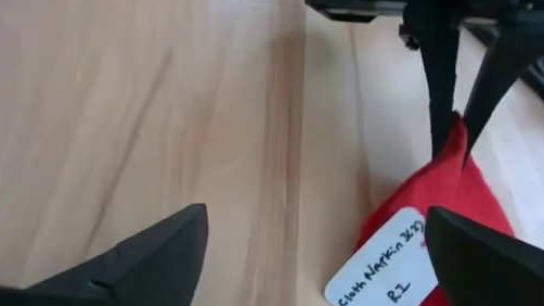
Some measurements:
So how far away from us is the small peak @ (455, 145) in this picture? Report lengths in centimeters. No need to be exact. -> 18 cm or so.
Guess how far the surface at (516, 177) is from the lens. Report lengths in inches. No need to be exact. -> Estimated at 13 in.
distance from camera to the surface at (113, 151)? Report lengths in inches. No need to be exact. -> Maybe 4 in.
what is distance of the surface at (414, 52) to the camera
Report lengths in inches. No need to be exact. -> It's roughly 12 in from the lens.
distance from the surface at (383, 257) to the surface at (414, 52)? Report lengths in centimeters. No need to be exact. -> Around 22 cm, point to point.
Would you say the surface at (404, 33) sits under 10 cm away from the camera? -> No.
